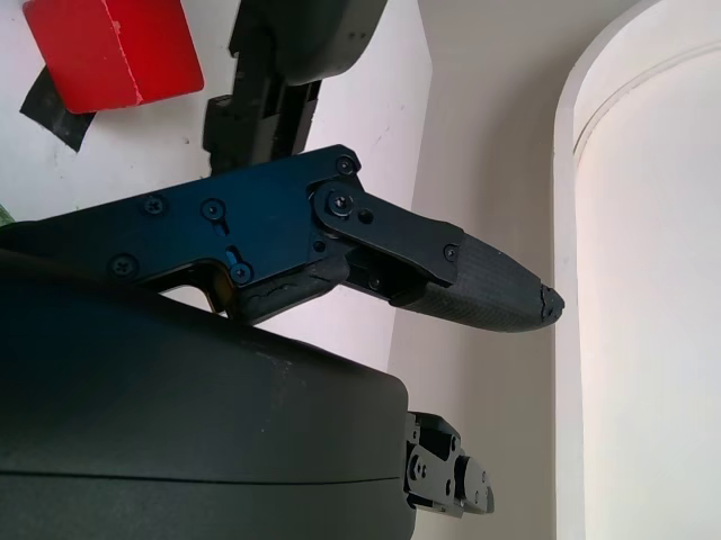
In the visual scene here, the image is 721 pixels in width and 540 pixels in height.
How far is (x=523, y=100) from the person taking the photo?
39.76 inches

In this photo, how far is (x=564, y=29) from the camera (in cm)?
104.2

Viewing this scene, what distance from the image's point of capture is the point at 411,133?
33.46 inches

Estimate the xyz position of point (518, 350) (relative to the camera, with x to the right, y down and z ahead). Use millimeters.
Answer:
(255, 136, 759)

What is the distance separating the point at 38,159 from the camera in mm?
206

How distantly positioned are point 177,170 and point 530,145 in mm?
870

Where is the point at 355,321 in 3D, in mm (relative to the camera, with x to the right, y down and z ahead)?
(-20, 69, 616)

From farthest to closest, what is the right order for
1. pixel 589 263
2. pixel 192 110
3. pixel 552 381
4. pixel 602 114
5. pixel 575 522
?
pixel 602 114, pixel 589 263, pixel 552 381, pixel 575 522, pixel 192 110

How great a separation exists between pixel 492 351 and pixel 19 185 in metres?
0.698

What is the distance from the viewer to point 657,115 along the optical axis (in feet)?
3.529

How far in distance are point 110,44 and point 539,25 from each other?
3.649 feet

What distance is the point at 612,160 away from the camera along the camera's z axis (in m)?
1.055

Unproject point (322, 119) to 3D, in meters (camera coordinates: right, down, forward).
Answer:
(-0.052, -0.168, 0.489)

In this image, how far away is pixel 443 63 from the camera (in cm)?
102.3

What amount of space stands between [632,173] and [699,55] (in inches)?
15.74

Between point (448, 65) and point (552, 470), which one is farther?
point (448, 65)

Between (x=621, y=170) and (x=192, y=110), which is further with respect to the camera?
(x=621, y=170)

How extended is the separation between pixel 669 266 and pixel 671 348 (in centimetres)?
17.6

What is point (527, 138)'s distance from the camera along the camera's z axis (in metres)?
0.985

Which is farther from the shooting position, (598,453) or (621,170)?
(621,170)

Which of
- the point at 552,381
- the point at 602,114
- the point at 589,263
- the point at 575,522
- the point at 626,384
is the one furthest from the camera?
the point at 602,114

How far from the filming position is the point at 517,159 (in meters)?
0.972

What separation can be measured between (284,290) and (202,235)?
0.061 ft
